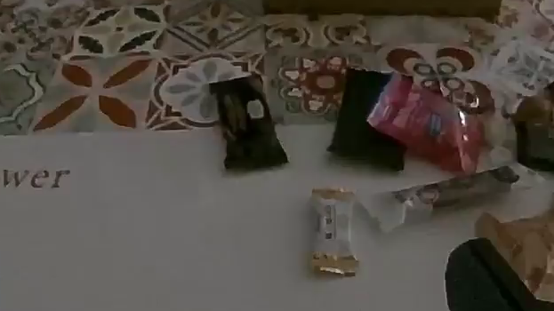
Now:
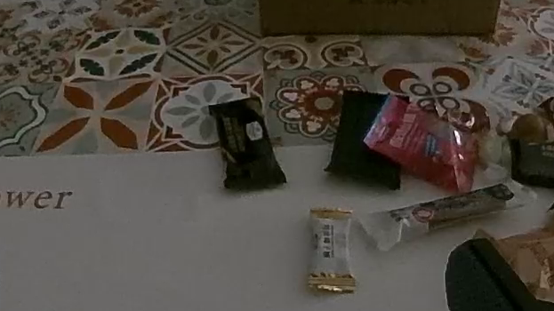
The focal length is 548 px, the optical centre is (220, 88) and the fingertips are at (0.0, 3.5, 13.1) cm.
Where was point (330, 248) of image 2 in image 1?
[332, 230]
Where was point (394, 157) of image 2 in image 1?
[397, 137]
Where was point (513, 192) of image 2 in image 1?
[519, 175]
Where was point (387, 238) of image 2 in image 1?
[390, 219]
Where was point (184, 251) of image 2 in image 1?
[183, 232]
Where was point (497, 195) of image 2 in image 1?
[502, 178]
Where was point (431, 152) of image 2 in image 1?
[435, 132]
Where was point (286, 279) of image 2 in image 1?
[288, 261]
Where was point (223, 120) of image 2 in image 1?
[224, 98]
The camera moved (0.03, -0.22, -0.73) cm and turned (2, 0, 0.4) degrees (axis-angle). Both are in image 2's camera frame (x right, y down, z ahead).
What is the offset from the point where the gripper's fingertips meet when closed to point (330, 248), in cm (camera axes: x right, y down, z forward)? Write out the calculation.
Match in image 1: (332, 230)
Lens distortion: small
With the camera's turn undone = (332, 230) rotated by (-2, 0, -0.4) degrees = (334, 250)
Disparity in x = 334 − 330 = 4 px, too small to triangulate
Estimated depth ≈ 29.7 cm
Right of the camera ≈ 6.2 cm
Down from the camera ≈ 9.1 cm
From the fingertips = (right, down, depth) − fingertips = (6.2, 9.1, 29.7) − (0.0, 3.5, 13.1) = (6.2, 5.6, 16.6) cm
Would the fingertips close on that exact spot? no
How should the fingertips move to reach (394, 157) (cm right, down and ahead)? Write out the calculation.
Match in image 1: (397, 137)
Lens distortion: small
With the camera's turn undone = (397, 137) rotated by (-2, 0, -0.4) degrees = (398, 155)
Disparity in x = 398 − 394 = 4 px, too small to triangulate
Estimated depth ≈ 34.0 cm
Right of the camera ≈ 11.3 cm
Down from the camera ≈ 4.5 cm
From the fingertips = (right, down, depth) − fingertips = (11.3, 4.5, 34.0) − (0.0, 3.5, 13.1) = (11.3, 1.0, 20.9) cm
Would the fingertips close on that exact spot? no
